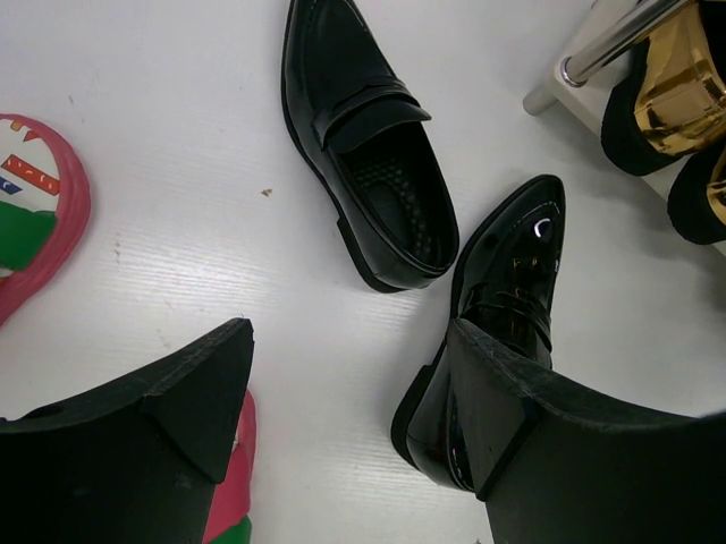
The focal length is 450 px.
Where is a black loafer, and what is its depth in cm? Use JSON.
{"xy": [354, 118], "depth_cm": 34.0}
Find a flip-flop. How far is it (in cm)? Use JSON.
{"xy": [43, 181], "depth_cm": 32.6}
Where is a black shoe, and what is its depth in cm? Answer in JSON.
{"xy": [507, 265], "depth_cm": 39.0}
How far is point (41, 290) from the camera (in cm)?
34.8
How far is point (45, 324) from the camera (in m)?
0.347
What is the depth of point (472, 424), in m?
0.111
